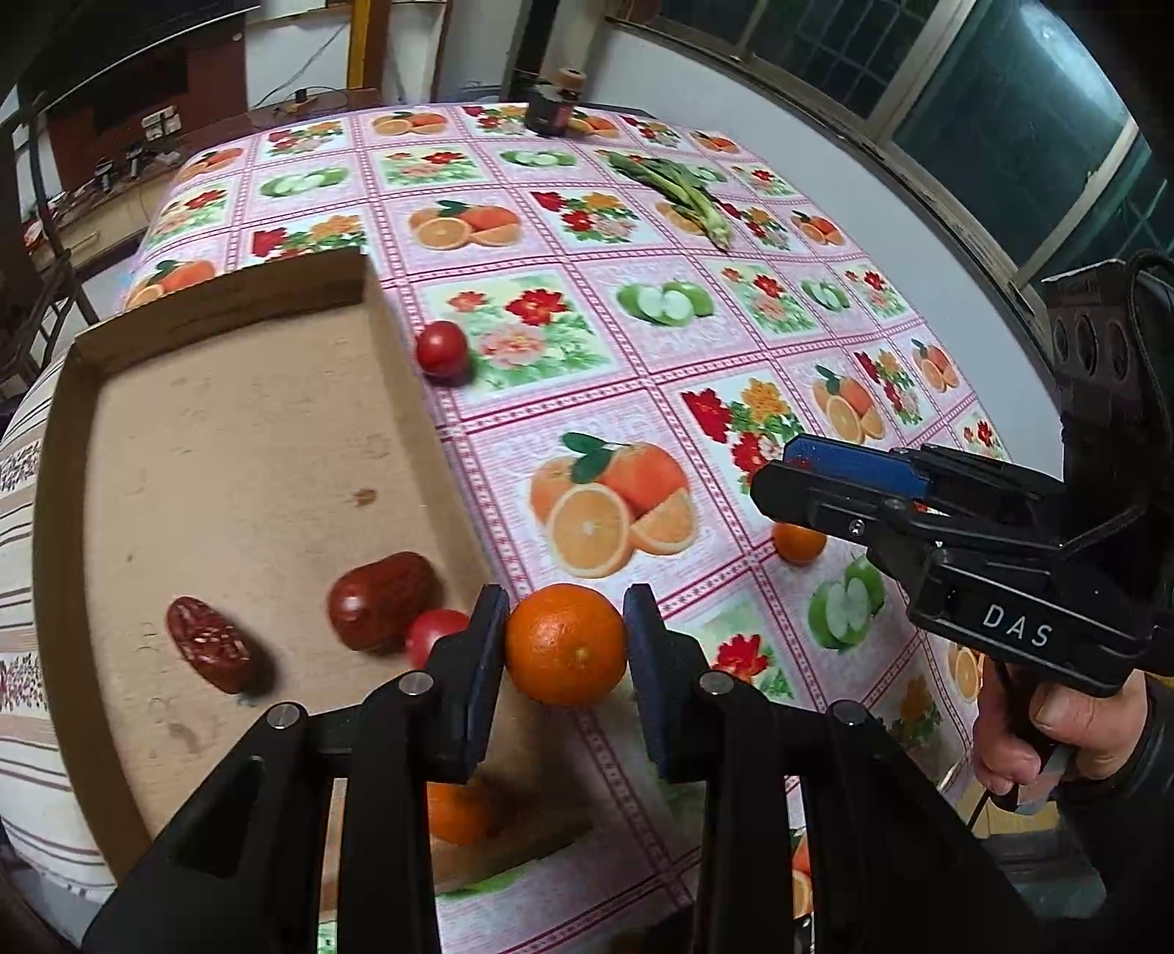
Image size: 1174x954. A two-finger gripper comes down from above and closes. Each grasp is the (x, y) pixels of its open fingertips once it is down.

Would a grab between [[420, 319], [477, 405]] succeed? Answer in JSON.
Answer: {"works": true}

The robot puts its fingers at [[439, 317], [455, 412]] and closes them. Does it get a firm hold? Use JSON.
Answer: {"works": true}

